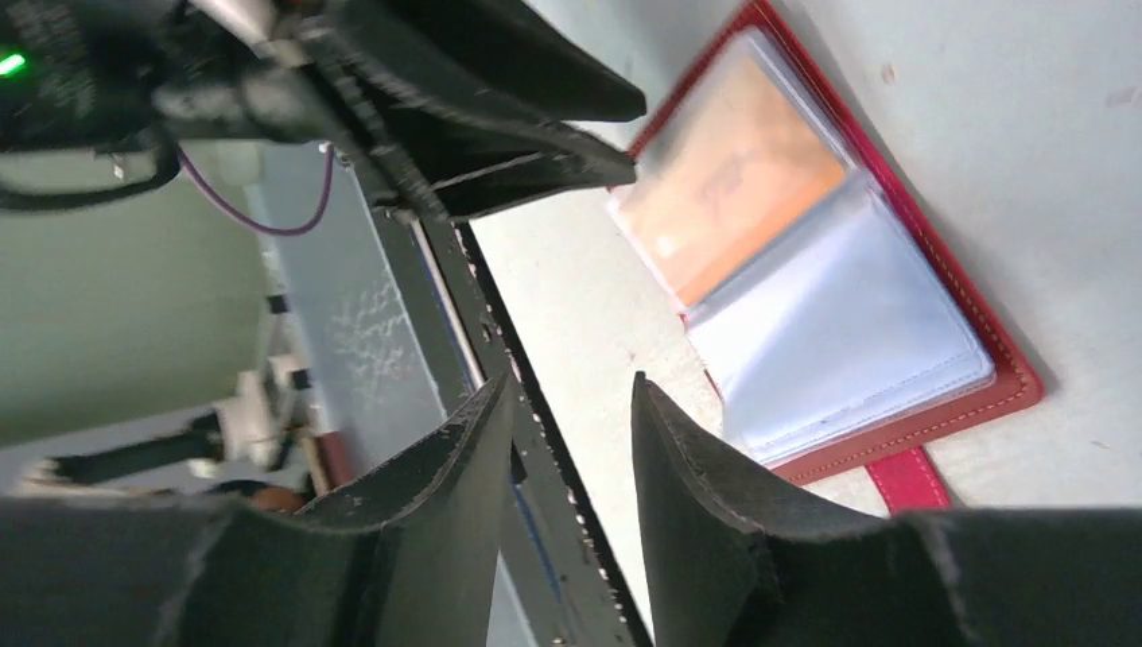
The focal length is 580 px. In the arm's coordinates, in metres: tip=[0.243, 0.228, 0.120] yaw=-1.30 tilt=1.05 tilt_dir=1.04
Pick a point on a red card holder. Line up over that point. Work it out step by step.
Red card holder: at (1013, 391)
Going straight down, the gripper lands at: (779, 332)
Error right in the image ~ 0.071 m
Error up in the image ~ -0.004 m
Image right, in the arm's axes = (cos(yaw), sin(yaw)) = (cos(-1.30), sin(-1.30)) = (0.267, -0.964)
Image up, in the arm's axes = (-sin(yaw), cos(yaw)) = (0.964, 0.267)
Move = error right * image right + error up * image up = 0.071 * (0.267, -0.964) + (-0.004) * (0.964, 0.267) = (0.015, -0.070) m
Target = tip + move = (0.243, 0.228) + (0.015, -0.070) = (0.258, 0.158) m
Length of the move = sqrt(0.015**2 + (-0.070)**2) = 0.072 m
Lined up already (within 0.02 m)? 0.072 >= 0.02, so no
